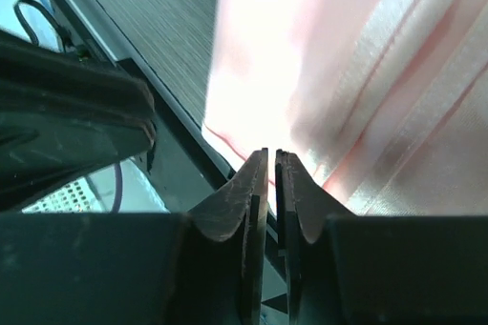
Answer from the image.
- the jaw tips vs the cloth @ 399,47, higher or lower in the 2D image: lower
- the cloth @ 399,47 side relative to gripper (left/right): right
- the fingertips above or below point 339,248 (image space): above
